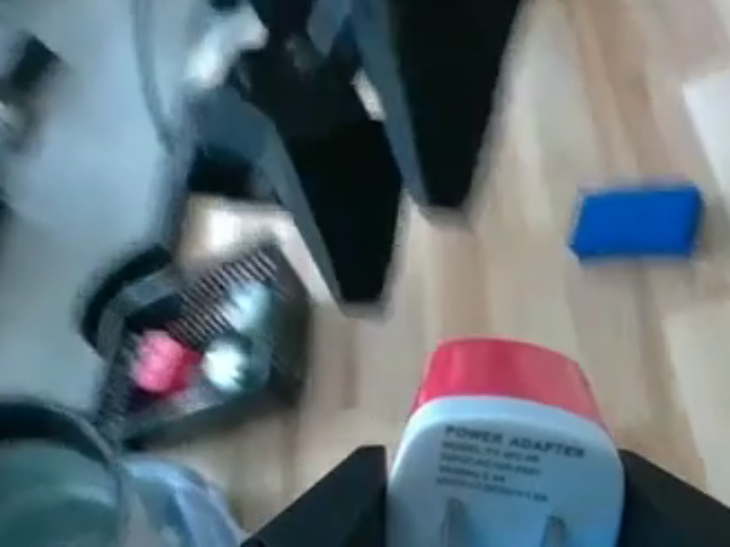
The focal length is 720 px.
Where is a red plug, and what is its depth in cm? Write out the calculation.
Location: (165, 359)
Edge pixels: (150, 392), (172, 339)
Apparent size = sqrt((172 - 150)^2 + (392 - 339)^2) = 57 px
Actual size ≈ 3.8 cm
Depth = focal length * actual size / apparent size = 720 * 3.8 / 57 = 48.0 cm
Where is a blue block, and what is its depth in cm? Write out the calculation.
Location: (637, 223)
Edge pixels: (574, 224), (699, 220)
Apparent size = sqrt((699 - 574)^2 + (224 - 220)^2) = 125 px
Actual size ≈ 6.2 cm
Depth = focal length * actual size / apparent size = 720 * 6.2 / 125 = 35.7 cm
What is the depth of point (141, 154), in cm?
287.5
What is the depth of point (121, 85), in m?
3.33
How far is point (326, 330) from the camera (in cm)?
47.3
